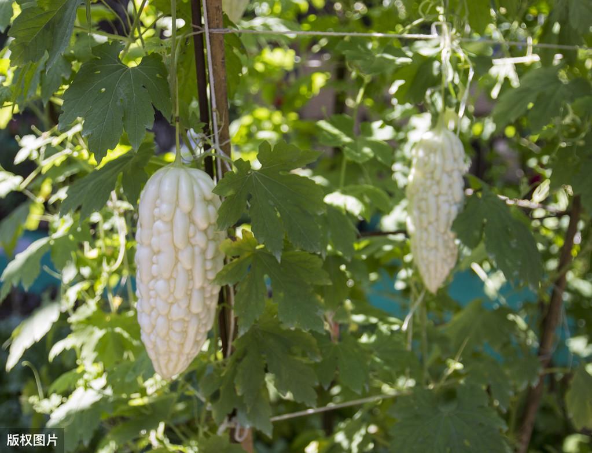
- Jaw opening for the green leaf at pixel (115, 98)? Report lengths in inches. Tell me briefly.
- Around 4.4 in, I'd say.
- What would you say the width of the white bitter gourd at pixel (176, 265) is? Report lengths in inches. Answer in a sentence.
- It measures about 3.1 in.
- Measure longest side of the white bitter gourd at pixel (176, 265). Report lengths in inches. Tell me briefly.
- Around 7.8 in, longest side.
